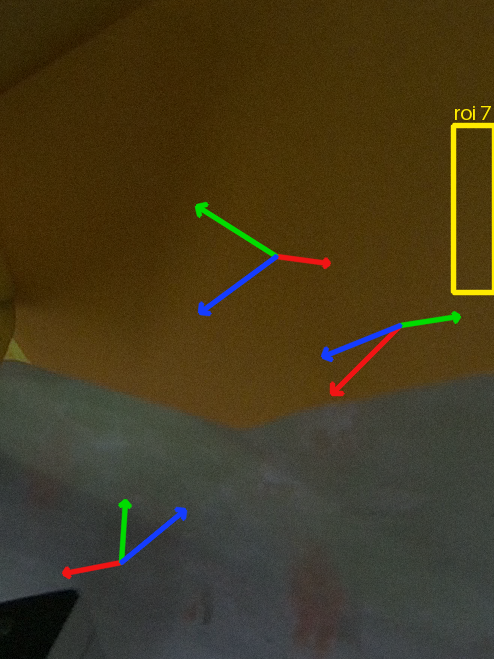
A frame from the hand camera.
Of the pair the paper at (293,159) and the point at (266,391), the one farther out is the point at (266,391).
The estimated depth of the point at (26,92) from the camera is 6.4 cm.
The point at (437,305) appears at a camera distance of 8.2 cm.
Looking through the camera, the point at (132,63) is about 6.0 cm away.
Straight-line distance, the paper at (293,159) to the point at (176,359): 4.4 cm.
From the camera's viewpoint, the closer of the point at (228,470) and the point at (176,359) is the point at (176,359).
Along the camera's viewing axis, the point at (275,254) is 7.7 cm out.
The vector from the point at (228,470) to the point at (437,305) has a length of 7.6 cm.
